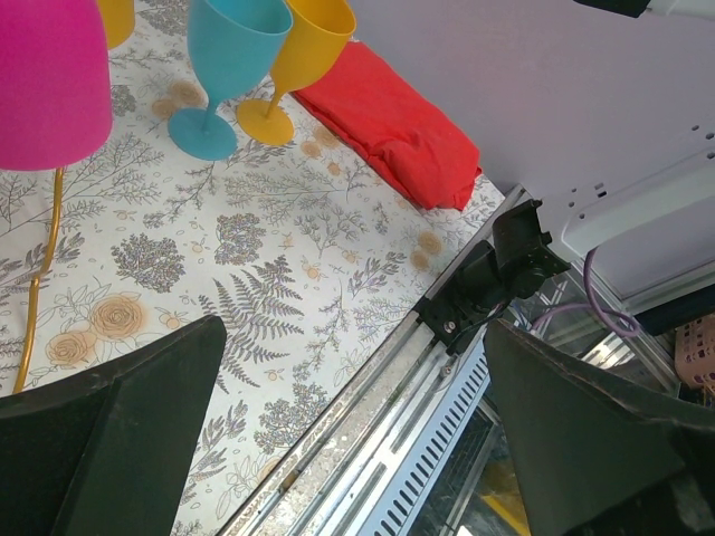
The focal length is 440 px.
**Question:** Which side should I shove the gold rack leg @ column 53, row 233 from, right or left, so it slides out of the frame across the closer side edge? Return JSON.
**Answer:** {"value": "right"}

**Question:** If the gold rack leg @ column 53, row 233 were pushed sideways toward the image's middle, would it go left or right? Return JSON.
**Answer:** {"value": "right"}

